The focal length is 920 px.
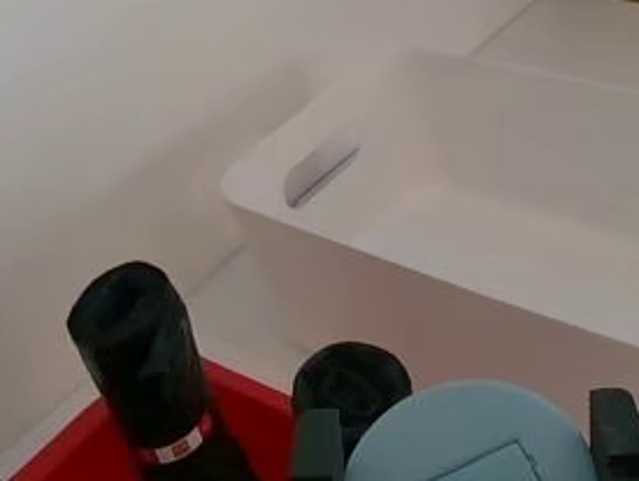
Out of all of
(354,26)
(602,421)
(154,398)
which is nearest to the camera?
(602,421)

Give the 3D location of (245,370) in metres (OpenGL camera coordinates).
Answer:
(-0.043, -0.078, -0.578)

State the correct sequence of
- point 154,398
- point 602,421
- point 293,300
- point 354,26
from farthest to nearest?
point 354,26, point 293,300, point 154,398, point 602,421

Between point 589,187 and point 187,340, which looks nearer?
point 187,340

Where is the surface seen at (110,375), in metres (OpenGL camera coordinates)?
(-0.081, -0.052, -0.380)

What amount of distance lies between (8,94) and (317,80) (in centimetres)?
25.4

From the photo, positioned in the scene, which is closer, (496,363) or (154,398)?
(154,398)

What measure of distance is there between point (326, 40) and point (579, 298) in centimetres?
26.7

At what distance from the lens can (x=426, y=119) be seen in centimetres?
63.5

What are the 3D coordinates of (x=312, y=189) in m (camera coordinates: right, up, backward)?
(-0.004, 0.034, -0.603)

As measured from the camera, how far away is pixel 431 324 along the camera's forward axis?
463 millimetres

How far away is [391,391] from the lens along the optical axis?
32.7cm

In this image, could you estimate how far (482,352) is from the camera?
0.45 meters

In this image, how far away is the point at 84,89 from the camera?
0.53 m

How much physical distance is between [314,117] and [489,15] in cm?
33.7

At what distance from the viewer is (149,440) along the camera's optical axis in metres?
0.41

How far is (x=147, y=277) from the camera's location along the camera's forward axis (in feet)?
1.30

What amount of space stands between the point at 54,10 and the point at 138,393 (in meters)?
0.22

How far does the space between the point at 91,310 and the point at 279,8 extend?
1.022 ft

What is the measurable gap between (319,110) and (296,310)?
133 millimetres

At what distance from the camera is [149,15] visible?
1.786 feet

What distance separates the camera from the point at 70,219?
21.53 inches

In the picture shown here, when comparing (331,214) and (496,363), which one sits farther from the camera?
(331,214)
